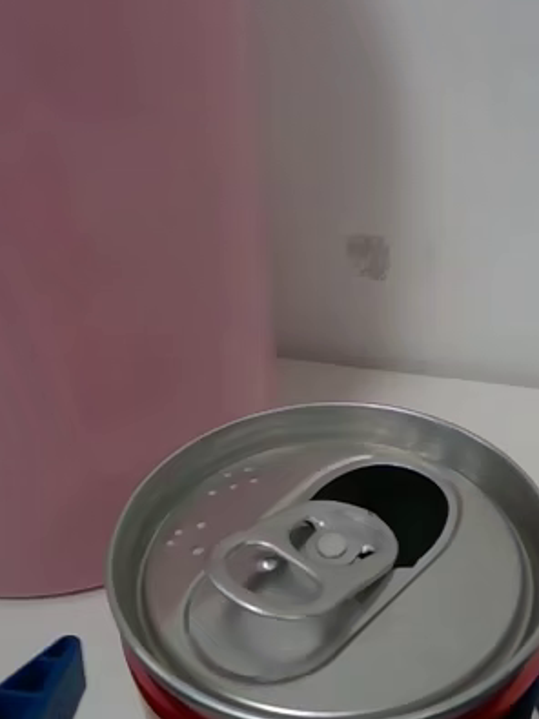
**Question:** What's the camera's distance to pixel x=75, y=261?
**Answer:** 16.9cm

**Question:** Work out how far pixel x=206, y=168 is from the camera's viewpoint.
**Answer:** 18.2cm

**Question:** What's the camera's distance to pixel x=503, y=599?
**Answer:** 7.5cm

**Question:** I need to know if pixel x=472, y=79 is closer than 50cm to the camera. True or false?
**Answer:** True

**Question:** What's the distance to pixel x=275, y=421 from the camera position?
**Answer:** 10.5cm

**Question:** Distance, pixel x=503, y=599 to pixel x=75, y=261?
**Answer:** 12.6cm

